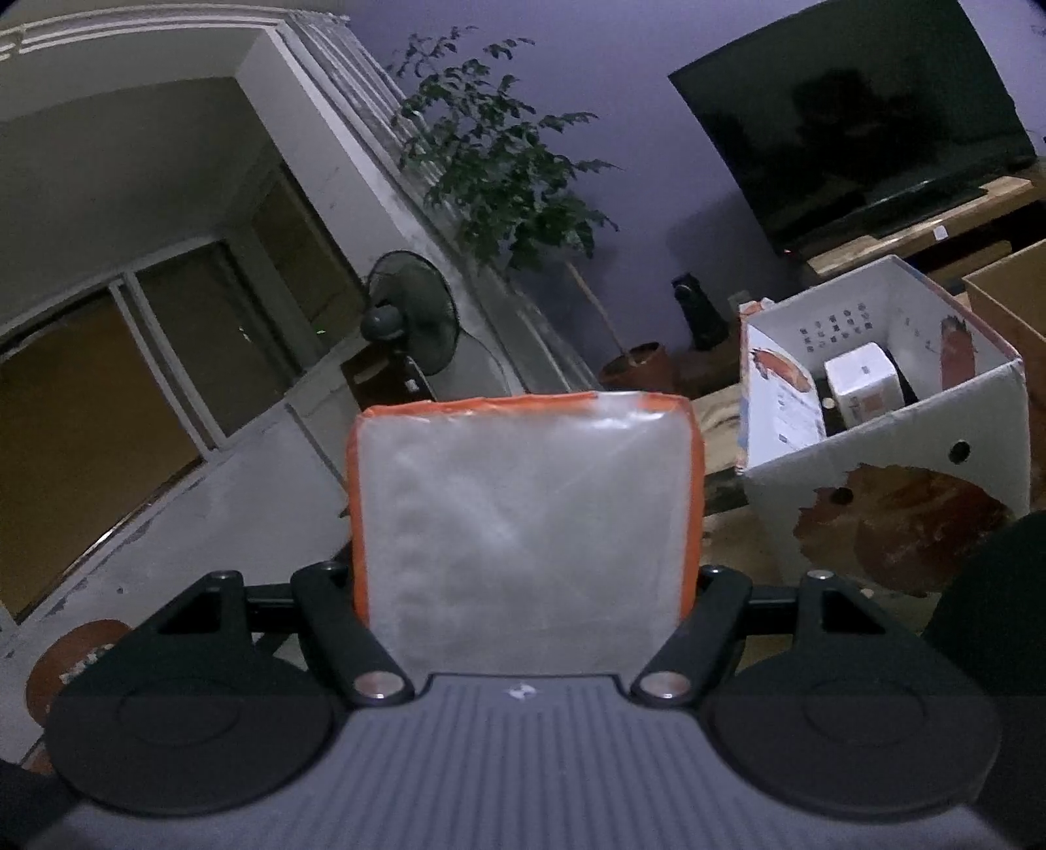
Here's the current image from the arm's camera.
### Hey, quick question: would the fan at [412, 314] be narrow enough for the gripper if the fingers open to 0.1 meters? Write 1 for yes and 0 for no.
0

### which direction does the small white box at [862, 376] need to be dragged to reach the fan at [412, 314], right or left?
left

### In comparison to the small white box at [862, 376], how is the fan at [412, 314] placed relative to the camera: closer or farther?
farther

